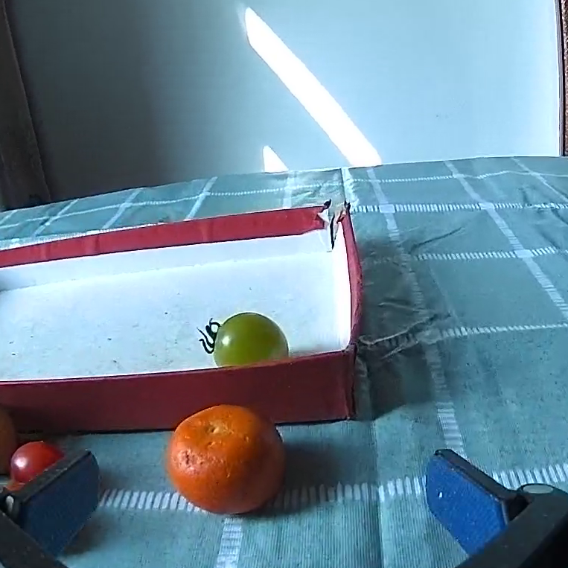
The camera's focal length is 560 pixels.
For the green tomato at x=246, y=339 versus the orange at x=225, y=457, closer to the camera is the orange.
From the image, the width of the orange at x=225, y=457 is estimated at four centimetres.
